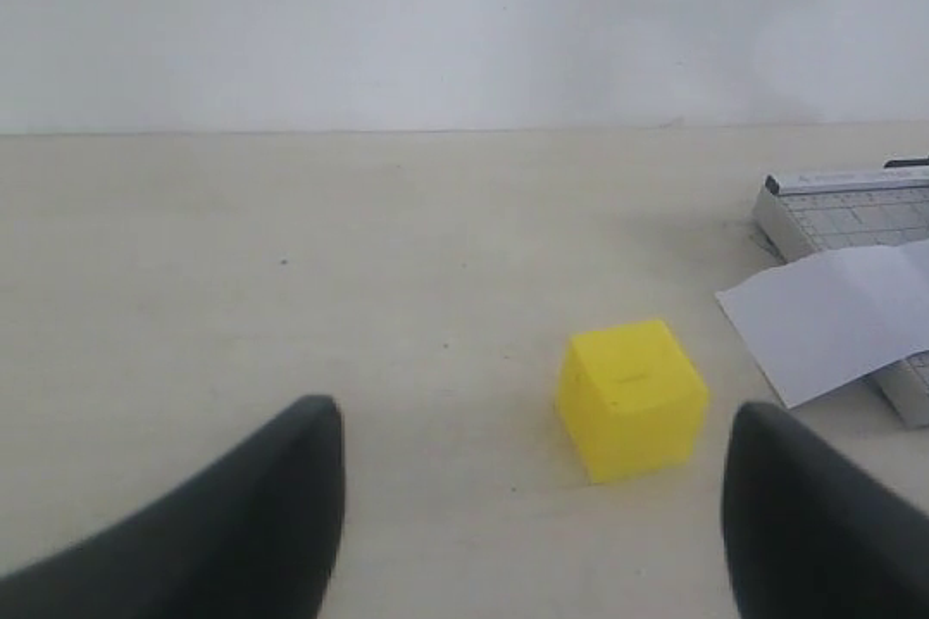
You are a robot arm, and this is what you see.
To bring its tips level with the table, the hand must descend 0.299 m.
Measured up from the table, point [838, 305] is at 0.036 m.
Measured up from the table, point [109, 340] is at 0.000 m.
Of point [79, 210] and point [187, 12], point [187, 12] is higher.
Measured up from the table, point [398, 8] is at 0.112 m.
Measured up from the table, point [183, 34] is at 0.087 m.
